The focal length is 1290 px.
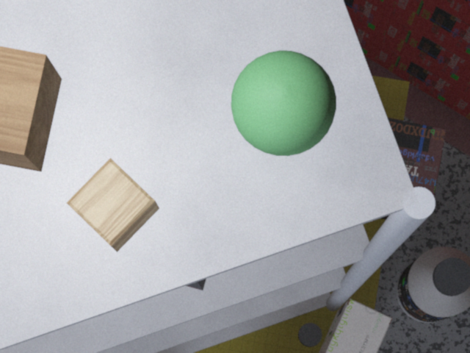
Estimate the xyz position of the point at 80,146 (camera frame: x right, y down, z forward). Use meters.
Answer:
(-0.065, -0.013, 0.546)

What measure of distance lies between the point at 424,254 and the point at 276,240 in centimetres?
56.3

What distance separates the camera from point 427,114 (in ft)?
7.140

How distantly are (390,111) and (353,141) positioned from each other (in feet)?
2.242

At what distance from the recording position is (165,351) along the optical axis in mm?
1181

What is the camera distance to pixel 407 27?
6.314ft

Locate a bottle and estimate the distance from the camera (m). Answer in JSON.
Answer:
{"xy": [435, 285], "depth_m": 1.037}

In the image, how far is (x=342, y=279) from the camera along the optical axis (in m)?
0.945

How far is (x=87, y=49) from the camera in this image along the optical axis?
1.812ft

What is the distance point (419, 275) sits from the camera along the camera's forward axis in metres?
1.068

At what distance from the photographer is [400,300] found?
3.835ft

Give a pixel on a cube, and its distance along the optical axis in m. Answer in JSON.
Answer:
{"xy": [113, 204], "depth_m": 0.516}

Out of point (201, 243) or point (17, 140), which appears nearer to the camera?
point (17, 140)

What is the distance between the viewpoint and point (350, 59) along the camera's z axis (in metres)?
0.549

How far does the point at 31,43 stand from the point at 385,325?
0.536m

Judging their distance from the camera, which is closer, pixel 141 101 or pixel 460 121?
pixel 141 101

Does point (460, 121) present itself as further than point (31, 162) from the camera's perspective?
Yes

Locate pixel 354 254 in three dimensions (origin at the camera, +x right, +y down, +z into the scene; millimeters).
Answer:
(70, 45, 754)

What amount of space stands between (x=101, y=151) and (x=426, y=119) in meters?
1.675
